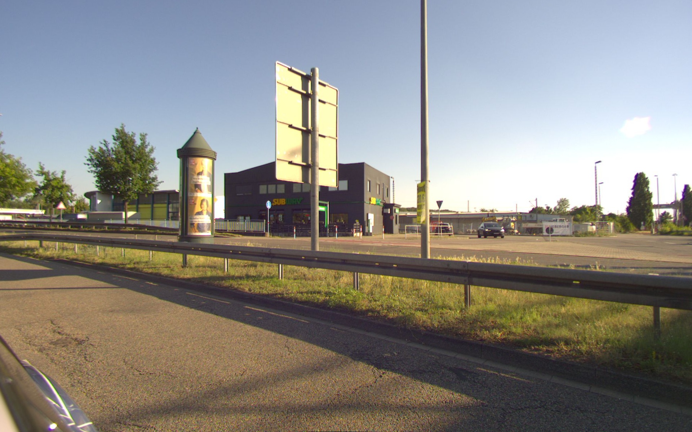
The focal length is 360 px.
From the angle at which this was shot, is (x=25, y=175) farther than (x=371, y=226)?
No

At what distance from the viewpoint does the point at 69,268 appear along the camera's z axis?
1147 centimetres

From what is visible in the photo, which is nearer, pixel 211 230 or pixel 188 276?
pixel 188 276

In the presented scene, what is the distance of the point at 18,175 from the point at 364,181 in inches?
1092

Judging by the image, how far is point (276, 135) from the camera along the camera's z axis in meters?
9.17

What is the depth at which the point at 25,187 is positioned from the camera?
27.3 m

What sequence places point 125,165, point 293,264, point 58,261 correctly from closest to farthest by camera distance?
point 293,264, point 58,261, point 125,165

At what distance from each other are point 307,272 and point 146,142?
3288cm

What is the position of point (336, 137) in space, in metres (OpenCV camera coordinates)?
(-0.12, -2.35, 11.28)

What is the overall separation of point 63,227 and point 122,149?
11923 mm

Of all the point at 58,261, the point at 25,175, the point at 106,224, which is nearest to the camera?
the point at 58,261

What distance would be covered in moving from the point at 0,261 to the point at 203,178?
7.93 metres

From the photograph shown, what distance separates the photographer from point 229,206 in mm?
43343

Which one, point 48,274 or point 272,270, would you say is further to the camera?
point 48,274

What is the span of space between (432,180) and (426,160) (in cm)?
53

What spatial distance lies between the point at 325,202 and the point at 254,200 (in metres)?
9.04

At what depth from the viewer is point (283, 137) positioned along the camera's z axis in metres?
9.44

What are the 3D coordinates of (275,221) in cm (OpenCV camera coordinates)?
(-739, 79, 4065)

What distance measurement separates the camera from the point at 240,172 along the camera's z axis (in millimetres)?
42632

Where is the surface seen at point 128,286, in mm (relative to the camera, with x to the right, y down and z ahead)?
(-4843, 1576, 8192)

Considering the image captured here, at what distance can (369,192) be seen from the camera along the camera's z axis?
3864 cm

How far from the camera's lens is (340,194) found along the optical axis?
37580 millimetres

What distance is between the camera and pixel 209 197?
16.4 metres
